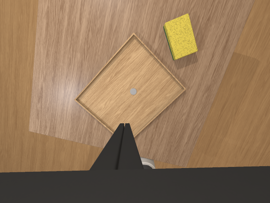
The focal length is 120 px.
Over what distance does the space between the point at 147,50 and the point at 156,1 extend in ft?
0.462

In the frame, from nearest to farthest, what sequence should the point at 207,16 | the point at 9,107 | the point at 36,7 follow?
the point at 207,16
the point at 36,7
the point at 9,107

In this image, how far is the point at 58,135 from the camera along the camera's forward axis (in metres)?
0.456

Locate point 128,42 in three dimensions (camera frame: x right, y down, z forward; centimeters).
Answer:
(-2.1, -18.4, 38.2)

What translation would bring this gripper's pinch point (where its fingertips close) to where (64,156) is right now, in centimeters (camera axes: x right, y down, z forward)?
(-70.2, 52.0, 108.9)

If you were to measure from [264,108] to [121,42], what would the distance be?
1.444 metres

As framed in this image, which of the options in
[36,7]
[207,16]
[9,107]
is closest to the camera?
[207,16]

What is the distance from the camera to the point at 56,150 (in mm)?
1208

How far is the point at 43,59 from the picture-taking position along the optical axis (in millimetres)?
396

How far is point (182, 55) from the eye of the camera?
36.8 cm

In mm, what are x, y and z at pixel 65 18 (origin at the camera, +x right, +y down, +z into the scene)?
(-212, -250, 370)

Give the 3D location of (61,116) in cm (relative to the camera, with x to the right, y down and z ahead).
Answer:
(-26.6, 5.3, 43.9)

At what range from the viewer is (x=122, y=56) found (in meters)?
0.391

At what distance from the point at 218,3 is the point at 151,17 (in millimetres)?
203

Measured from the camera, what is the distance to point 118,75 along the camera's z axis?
0.404 metres

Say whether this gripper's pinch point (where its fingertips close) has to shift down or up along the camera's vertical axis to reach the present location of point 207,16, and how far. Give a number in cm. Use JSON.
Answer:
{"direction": "up", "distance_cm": 28.4}

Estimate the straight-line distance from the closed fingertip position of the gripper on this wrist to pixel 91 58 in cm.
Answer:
33.6

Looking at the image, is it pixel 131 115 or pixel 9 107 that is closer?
pixel 131 115

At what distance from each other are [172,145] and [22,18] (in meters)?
1.393

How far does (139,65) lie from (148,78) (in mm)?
52

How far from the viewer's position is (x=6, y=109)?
111.6 centimetres

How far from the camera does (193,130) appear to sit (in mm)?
450

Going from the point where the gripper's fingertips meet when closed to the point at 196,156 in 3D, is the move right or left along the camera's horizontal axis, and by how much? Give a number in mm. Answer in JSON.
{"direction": "right", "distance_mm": 631}

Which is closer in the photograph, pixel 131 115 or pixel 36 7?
pixel 131 115

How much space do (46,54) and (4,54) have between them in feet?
3.403

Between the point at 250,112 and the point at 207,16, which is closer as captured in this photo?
the point at 207,16

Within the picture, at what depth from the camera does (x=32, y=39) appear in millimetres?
986
